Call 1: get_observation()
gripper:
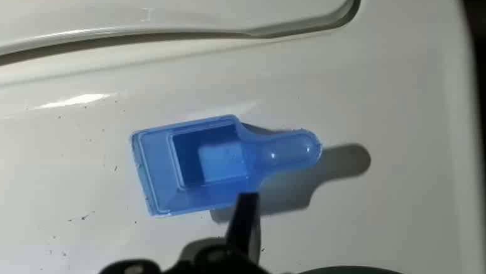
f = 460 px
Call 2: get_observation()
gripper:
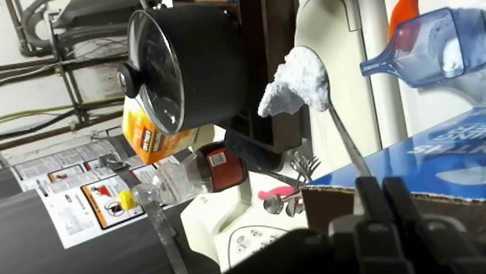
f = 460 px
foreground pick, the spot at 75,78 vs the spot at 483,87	the spot at 483,87
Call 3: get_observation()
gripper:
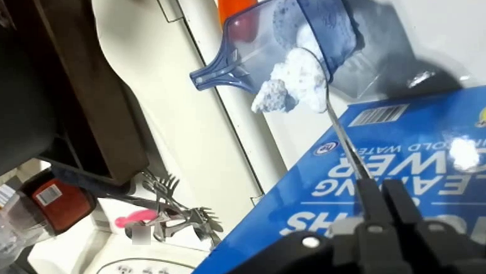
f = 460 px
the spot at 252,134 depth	47.2 centimeters
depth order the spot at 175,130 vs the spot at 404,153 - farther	the spot at 175,130
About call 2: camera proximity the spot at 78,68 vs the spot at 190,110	the spot at 190,110
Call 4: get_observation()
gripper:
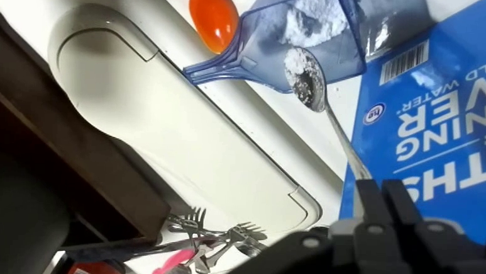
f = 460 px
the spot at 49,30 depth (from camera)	44.2 centimeters
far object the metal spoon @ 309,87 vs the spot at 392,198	the metal spoon @ 309,87
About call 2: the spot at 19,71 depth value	199.8 centimeters
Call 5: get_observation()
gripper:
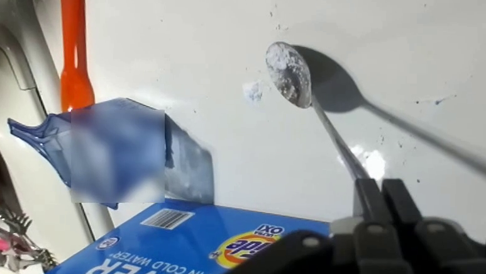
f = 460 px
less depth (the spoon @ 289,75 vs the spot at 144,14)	the spoon @ 289,75
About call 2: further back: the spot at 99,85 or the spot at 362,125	the spot at 99,85
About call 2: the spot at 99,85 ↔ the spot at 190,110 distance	159.7 centimeters
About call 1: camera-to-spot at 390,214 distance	34.4 centimeters
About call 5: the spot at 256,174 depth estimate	36.3 centimeters
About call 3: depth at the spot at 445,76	31.6 centimeters
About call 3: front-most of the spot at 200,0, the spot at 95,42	the spot at 200,0
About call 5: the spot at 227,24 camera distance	32.3 centimeters
